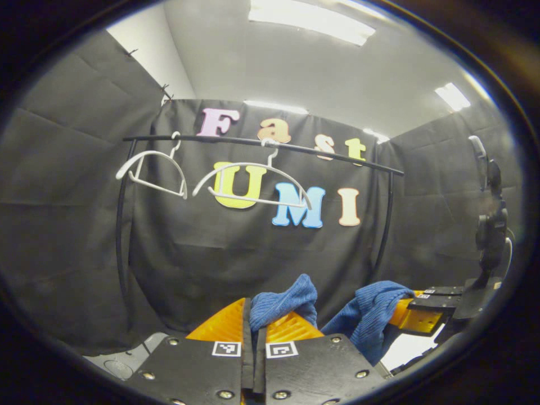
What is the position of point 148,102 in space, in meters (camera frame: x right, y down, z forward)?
(-0.863, -0.842, 0.886)

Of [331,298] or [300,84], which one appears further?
[300,84]

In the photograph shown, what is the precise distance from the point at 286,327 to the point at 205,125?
137.9cm

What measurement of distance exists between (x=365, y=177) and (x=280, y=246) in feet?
2.95

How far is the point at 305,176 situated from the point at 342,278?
2.909 ft

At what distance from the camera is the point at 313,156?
126.3 centimetres

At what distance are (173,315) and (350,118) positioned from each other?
13.085 ft

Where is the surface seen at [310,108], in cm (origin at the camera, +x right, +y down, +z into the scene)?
(77.9, -193.4, 281.8)

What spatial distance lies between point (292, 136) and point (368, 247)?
3.613 ft

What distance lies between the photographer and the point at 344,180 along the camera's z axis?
4.138ft

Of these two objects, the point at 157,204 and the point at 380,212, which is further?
the point at 380,212

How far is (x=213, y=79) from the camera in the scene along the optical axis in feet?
6.97

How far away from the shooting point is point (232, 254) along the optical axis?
1.00 m

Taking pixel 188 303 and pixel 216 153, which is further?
pixel 216 153

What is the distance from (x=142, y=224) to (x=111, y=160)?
481 millimetres

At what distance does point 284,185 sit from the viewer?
1.20 m

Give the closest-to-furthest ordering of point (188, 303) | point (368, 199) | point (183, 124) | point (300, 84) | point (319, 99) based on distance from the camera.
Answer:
point (188, 303), point (183, 124), point (368, 199), point (300, 84), point (319, 99)

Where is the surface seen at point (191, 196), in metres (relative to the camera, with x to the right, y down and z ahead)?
(-0.469, -0.046, 1.004)

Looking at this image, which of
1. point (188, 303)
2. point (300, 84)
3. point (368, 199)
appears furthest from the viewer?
point (300, 84)

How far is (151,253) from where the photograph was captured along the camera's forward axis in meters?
0.86

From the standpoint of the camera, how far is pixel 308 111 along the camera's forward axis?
2.93m

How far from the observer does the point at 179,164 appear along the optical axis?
1.04m

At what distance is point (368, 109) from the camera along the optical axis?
239.4cm
